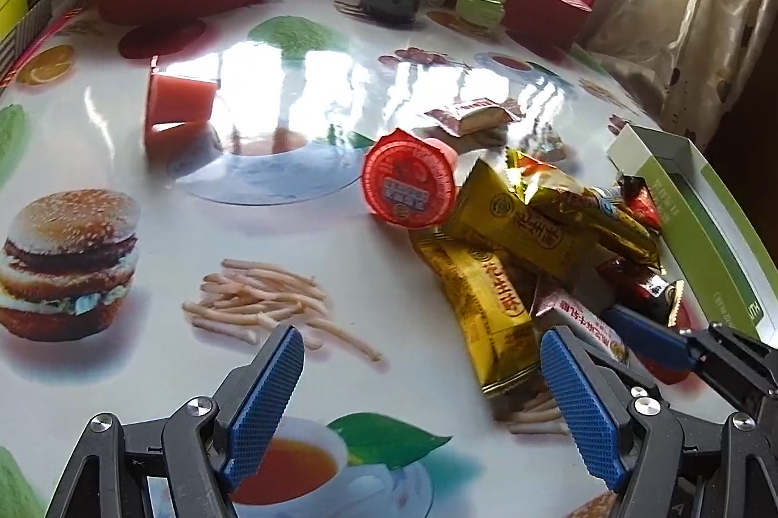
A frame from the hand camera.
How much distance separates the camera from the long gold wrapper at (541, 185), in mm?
171 mm
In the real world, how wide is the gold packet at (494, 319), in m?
0.028 m
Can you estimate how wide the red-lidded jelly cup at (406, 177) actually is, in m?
0.047 m
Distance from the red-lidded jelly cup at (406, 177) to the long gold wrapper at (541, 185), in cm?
6.4 cm
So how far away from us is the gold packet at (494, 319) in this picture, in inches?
5.8 in
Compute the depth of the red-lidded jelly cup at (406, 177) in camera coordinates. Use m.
0.168 m
